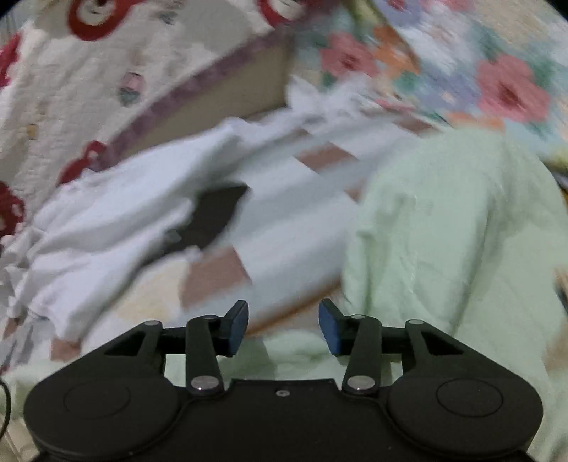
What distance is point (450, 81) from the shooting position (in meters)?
0.387

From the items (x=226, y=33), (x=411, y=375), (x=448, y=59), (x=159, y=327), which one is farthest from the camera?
(x=226, y=33)

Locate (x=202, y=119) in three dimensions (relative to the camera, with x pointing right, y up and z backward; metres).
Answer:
(-0.190, 0.300, -0.563)

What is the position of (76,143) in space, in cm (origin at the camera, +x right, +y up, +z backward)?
(-48.5, 23.7, -44.6)

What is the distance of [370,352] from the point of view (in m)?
0.068

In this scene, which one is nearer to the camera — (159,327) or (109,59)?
(159,327)

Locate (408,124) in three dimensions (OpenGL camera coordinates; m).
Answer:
(0.245, 0.229, -0.425)

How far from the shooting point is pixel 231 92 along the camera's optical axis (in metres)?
0.552

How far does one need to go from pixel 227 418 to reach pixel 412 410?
0.129ft

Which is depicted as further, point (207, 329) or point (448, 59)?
point (448, 59)

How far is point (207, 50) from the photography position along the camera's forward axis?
465mm

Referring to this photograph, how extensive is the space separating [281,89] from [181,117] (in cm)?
26.5

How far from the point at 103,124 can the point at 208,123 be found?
0.265 m

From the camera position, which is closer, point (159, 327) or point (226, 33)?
point (159, 327)

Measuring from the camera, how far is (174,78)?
475 millimetres

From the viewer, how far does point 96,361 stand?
0.054 metres

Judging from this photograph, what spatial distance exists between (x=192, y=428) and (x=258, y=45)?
664 millimetres

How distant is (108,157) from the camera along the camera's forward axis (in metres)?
0.505

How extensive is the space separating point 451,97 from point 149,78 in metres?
0.660

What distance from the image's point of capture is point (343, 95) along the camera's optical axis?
56.2 cm

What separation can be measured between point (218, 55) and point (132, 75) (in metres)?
0.204

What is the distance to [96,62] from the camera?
36.9 centimetres

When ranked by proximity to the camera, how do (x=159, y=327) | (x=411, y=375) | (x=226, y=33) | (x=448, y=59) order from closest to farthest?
(x=411, y=375)
(x=159, y=327)
(x=448, y=59)
(x=226, y=33)
